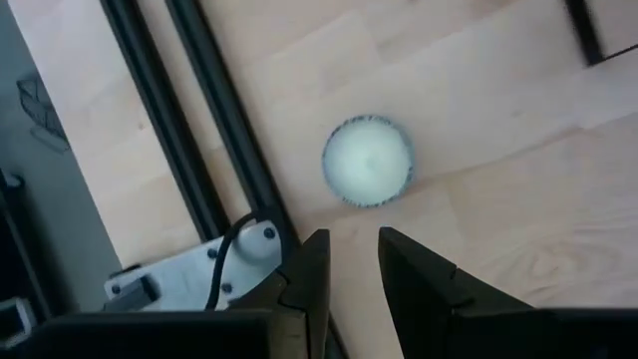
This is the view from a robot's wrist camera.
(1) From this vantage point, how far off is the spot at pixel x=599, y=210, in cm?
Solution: Roughly 21 centimeters.
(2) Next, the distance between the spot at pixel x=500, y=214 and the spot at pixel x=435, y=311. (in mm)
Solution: It's about 194 millimeters.
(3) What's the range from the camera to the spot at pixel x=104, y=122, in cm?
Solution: Looks like 30 centimeters.
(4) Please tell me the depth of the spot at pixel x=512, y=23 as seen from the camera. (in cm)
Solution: The camera is 21 centimeters from the spot at pixel x=512, y=23.
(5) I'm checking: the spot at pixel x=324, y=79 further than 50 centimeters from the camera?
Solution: no
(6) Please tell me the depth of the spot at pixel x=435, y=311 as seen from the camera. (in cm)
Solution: Depth: 6 centimeters.
